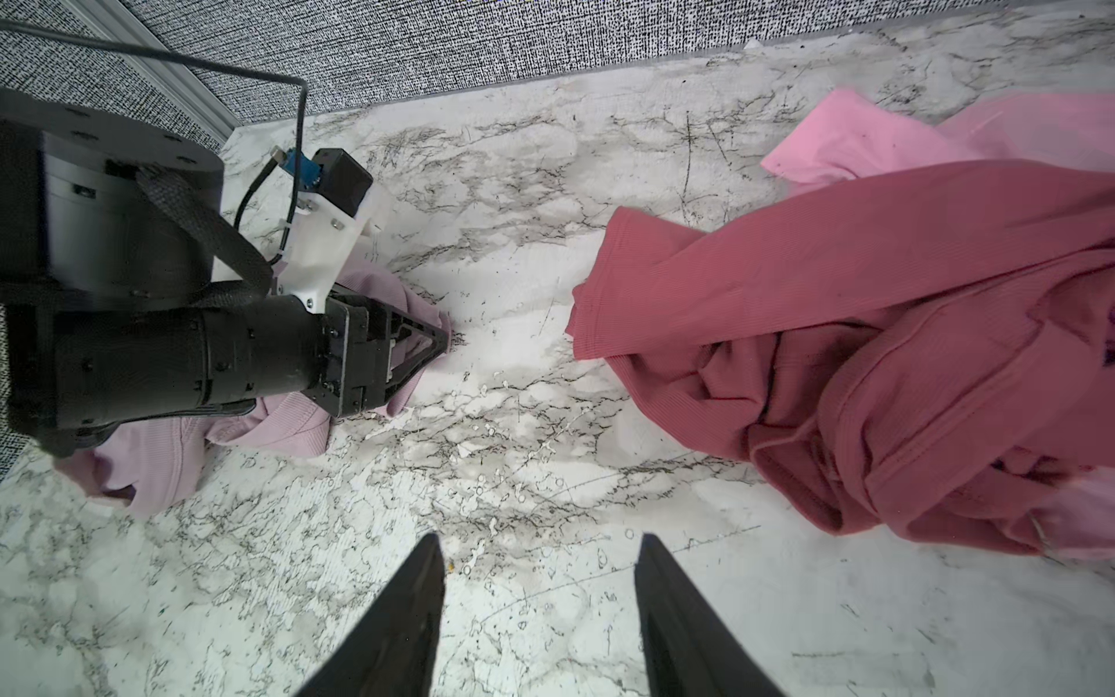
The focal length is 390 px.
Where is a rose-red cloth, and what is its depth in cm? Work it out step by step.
Pixel: (845, 314)
Edge pixels: (840, 182), (840, 532)
Span in the image = 532 - 182 = 350 px
Actual span ~ 18.4 cm
Distance = focal length * actual span / span in the image = 390 * 18.4 / 350 = 20.5 cm
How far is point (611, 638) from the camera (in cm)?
22.5
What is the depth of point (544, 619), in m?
0.24
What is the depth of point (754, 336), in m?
0.22
